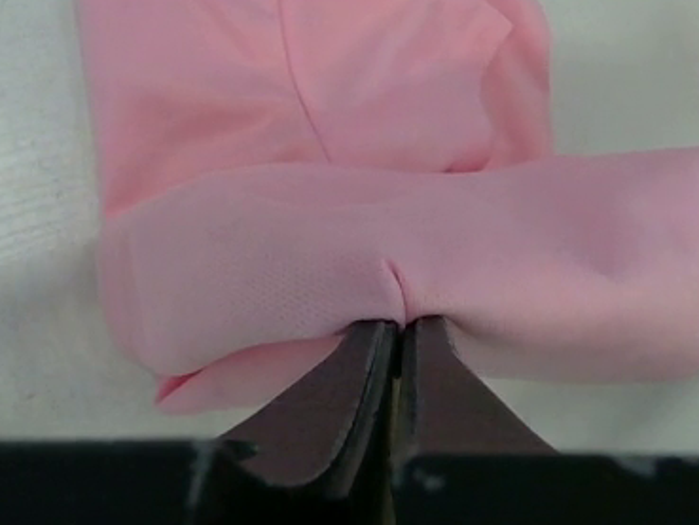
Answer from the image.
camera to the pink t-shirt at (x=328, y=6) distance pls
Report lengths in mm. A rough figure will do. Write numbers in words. Three hundred thirty-six millimetres
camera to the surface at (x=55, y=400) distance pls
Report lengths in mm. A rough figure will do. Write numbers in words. Two hundred ninety-six millimetres
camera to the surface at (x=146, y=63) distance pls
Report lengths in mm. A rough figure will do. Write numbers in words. Three hundred three millimetres
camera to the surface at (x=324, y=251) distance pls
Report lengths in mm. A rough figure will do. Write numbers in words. One hundred fifty-six millimetres
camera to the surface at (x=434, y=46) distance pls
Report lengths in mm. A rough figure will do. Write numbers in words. Three hundred fifty-five millimetres
